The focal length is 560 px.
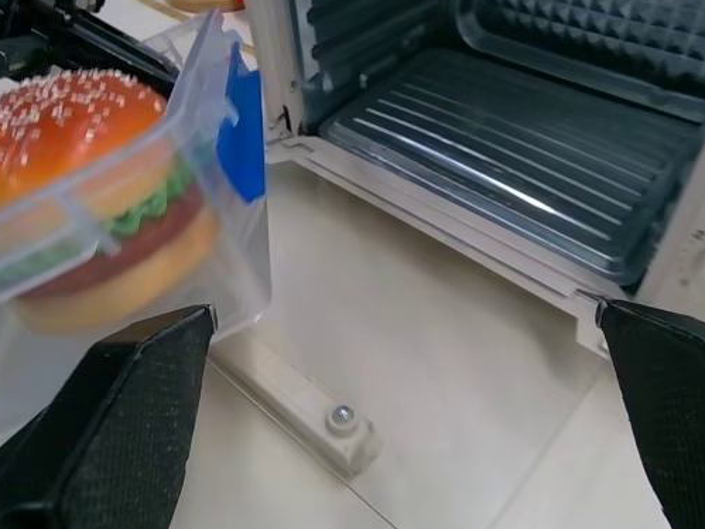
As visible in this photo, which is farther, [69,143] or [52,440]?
[69,143]

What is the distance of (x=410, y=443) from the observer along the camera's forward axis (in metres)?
0.250

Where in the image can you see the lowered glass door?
(406, 400)

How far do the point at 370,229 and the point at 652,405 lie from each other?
27.3 centimetres

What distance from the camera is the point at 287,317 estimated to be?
30.6 centimetres

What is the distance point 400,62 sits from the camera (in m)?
0.420

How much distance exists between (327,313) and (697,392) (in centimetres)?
24.3

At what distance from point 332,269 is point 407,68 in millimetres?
184

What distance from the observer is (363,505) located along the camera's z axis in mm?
233

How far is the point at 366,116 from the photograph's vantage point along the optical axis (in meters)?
0.379

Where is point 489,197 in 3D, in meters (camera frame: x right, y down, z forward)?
(0.080, -0.039, 0.321)

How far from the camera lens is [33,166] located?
0.178m

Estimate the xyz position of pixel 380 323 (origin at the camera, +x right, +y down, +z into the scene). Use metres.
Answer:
(0.015, 0.031, 0.298)

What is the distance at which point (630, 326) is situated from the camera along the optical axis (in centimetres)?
8.9

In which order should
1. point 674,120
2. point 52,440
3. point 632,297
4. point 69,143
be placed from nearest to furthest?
point 52,440 → point 69,143 → point 632,297 → point 674,120

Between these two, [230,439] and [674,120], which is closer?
[230,439]

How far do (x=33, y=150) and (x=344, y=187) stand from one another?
193 mm

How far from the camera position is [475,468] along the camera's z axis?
239 mm
